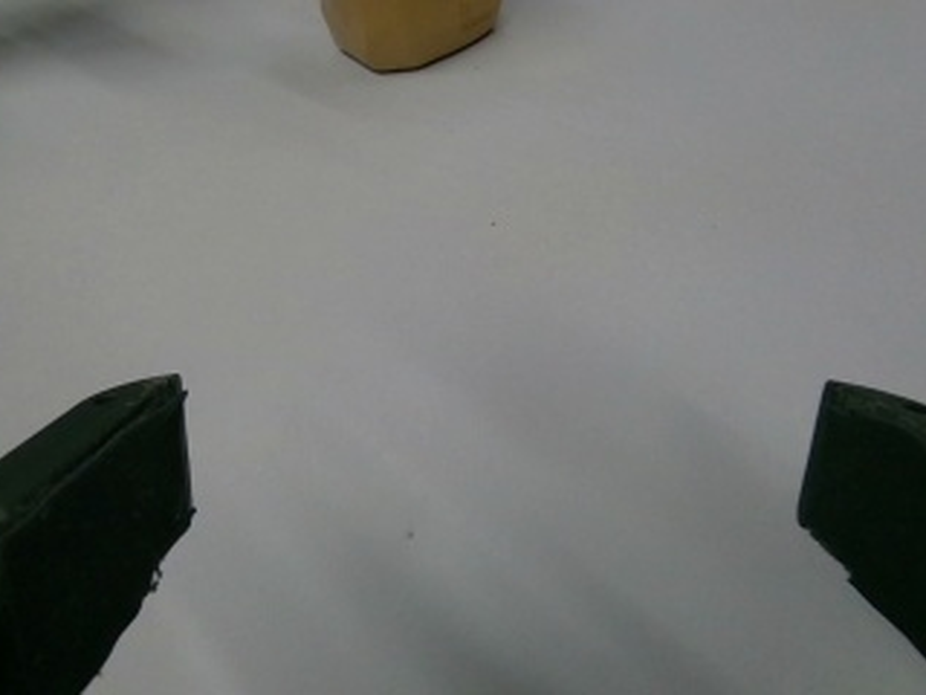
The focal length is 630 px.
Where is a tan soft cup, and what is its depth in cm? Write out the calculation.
Pixel: (394, 36)
Edges: (334, 36), (484, 36)
Apparent span = 484 - 334 = 150 px
Real span ≈ 7.2 cm
Distance from the camera = focal length · real span / apparent span = 630 · 7.2 / 150 = 30.2 cm
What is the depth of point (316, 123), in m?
0.276
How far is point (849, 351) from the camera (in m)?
0.157
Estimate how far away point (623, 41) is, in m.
0.276
